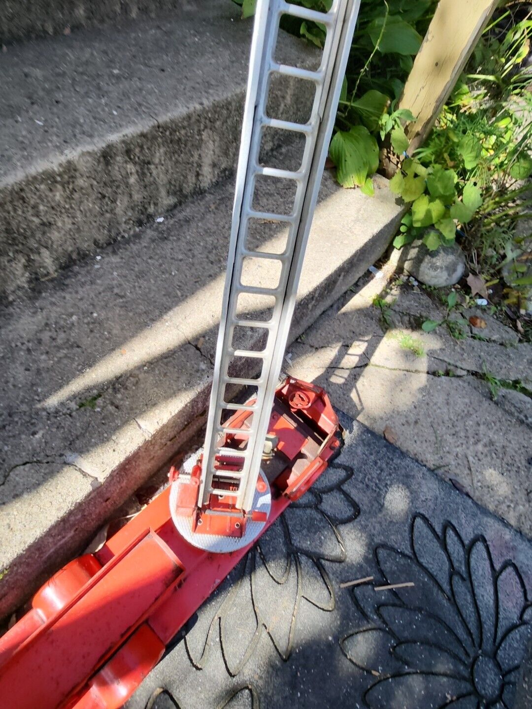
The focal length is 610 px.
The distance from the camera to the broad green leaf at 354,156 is 926 millimetres.
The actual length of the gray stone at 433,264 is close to 106 millimetres.
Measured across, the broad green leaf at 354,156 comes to 93 millimetres.
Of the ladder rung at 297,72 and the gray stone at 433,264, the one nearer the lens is the ladder rung.
